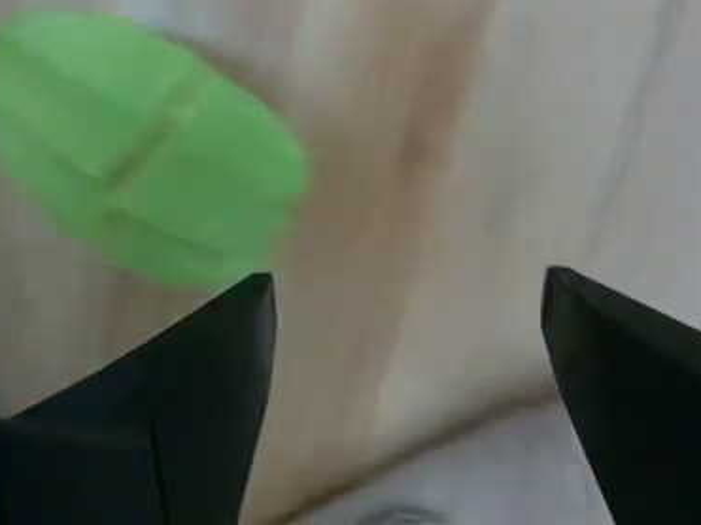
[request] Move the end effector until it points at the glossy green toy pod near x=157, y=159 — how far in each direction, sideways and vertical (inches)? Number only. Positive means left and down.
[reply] 1.9, -0.8
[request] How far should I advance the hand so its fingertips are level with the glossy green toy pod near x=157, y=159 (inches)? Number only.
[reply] 0.6
